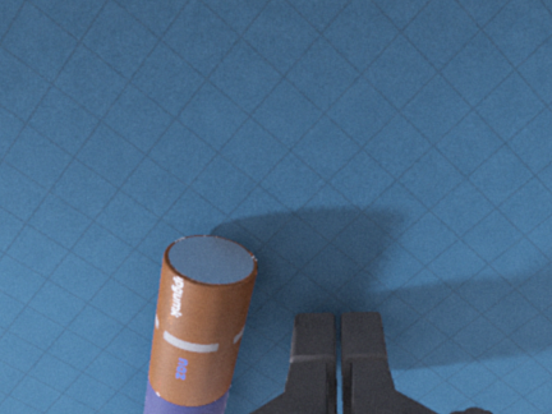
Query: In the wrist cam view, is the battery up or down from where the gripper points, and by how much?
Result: Looks like 1.6 cm up.
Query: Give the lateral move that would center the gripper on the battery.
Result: From here, 2.8 cm left.
